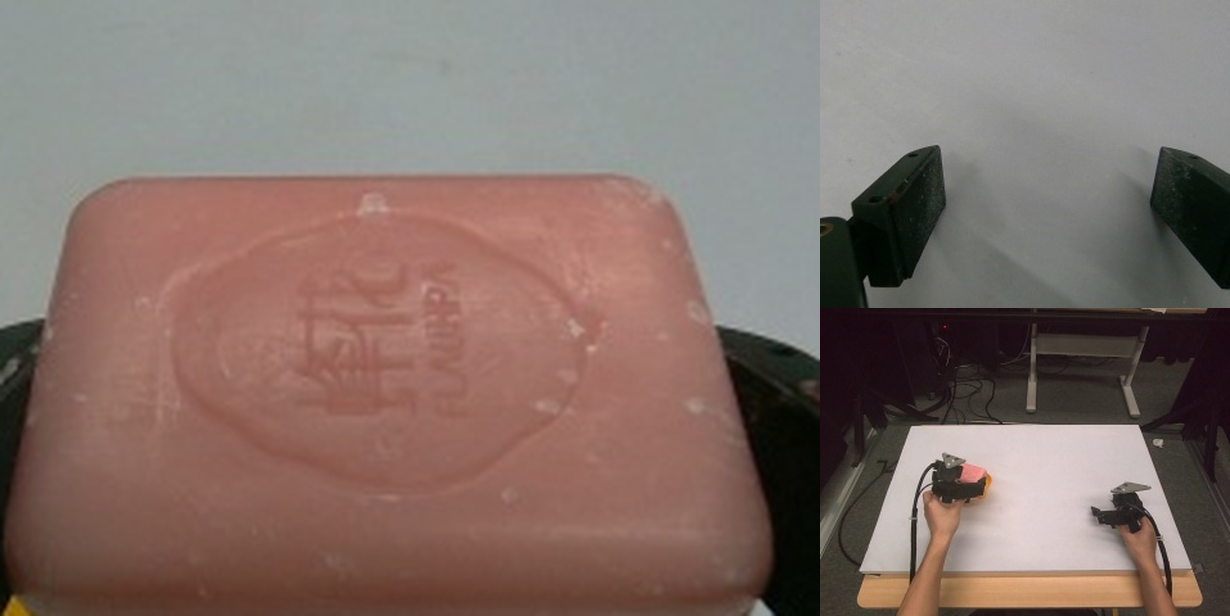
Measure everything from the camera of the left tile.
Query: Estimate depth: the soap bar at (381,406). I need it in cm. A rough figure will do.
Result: 8 cm
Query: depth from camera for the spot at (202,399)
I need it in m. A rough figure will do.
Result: 0.07 m
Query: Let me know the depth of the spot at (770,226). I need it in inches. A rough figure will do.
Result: 11 in
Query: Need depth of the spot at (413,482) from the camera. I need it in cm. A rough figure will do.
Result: 7 cm
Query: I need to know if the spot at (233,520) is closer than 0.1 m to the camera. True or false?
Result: true
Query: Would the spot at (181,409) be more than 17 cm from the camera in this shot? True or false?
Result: false
